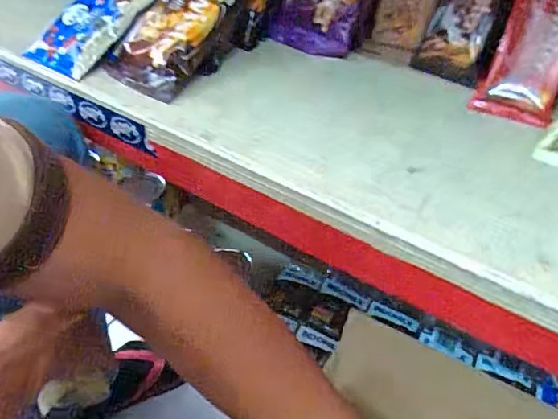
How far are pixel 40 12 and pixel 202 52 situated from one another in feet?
1.564

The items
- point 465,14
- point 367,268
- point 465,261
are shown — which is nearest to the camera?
point 465,261

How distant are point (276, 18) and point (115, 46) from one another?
17.9 cm

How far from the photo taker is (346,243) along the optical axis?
1.192 ft

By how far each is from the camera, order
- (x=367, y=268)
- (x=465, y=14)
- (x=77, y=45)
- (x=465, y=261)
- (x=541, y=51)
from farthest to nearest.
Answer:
(x=77, y=45) → (x=465, y=14) → (x=541, y=51) → (x=367, y=268) → (x=465, y=261)

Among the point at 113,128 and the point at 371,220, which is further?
the point at 113,128

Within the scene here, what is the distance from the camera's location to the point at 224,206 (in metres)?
0.439

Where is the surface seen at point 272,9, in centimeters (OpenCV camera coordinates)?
(-0.6, -22.5, 51.7)

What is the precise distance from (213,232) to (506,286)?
278 millimetres

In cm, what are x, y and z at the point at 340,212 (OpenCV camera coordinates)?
(4.7, 0.2, 34.4)

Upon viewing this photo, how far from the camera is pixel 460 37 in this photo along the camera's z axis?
0.455 metres

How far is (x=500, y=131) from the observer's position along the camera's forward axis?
0.427m

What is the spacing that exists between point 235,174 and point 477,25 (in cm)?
29.1

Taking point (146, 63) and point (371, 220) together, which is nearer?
point (371, 220)

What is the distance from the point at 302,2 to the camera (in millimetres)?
512

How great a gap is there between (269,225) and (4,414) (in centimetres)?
23.3

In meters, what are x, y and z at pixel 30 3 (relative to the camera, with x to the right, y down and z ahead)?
(-0.411, -0.343, 0.789)

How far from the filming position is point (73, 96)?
0.476 meters

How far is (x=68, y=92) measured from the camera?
0.478 metres

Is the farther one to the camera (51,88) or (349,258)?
(51,88)

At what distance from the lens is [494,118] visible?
0.440 meters

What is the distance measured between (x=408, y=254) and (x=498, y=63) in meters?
0.239

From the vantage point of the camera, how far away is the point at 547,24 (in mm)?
407
